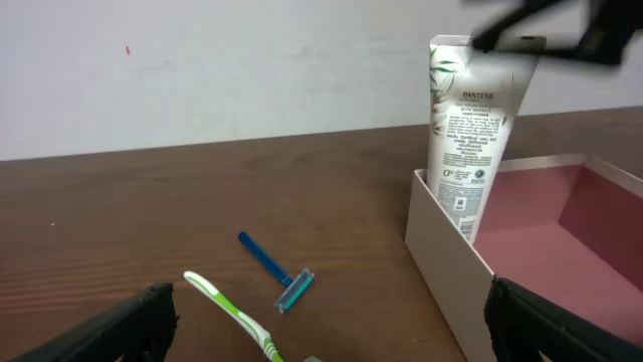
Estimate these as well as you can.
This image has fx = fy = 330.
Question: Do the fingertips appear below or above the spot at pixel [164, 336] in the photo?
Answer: above

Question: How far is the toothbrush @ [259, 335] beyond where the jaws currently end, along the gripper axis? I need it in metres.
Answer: around 0.11 metres

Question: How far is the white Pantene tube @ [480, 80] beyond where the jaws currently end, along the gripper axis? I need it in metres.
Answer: around 0.16 metres

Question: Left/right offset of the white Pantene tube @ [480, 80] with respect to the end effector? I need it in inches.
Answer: right by 4 inches

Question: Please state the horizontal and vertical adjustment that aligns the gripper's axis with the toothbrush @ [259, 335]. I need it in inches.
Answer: left by 2 inches, then down by 6 inches

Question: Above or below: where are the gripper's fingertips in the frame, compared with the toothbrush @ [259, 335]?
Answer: above

